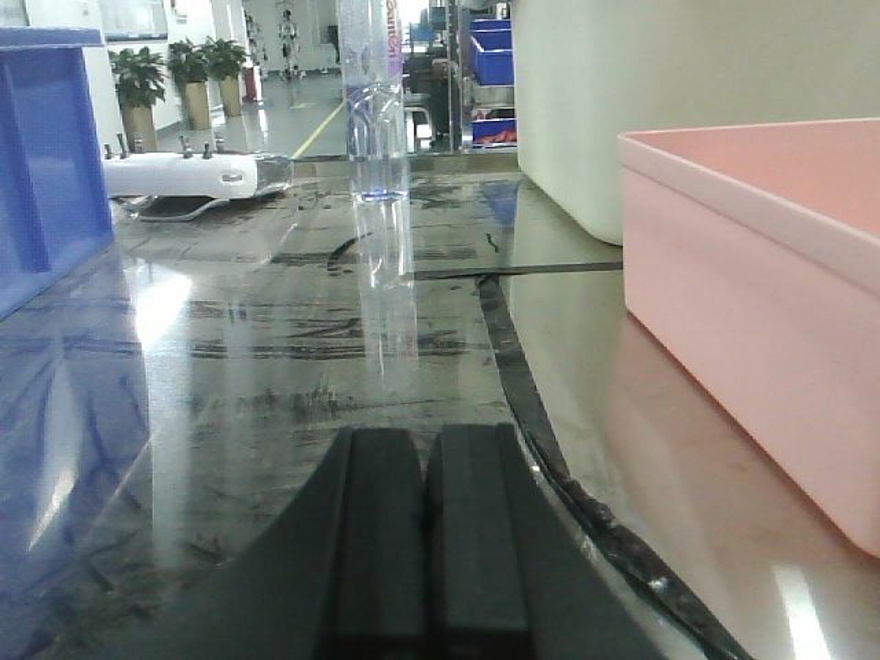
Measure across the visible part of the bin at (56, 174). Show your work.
Physical size ≈ 16.5 cm
Endpoints: (56, 29), (56, 281)
Size in pixels = 281 - 29 = 252 px
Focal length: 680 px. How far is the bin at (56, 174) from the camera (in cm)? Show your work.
Depth = focal length * physical size / size in pixels = 680 * 16.5 / 252 = 44.5 cm
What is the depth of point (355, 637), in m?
0.070
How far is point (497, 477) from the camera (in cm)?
9.3
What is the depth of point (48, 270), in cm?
45.8
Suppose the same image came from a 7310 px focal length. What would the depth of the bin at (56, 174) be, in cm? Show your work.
Depth = focal length * physical size / size in pixels = 7310 * 16.5 / 252 = 478.6 cm
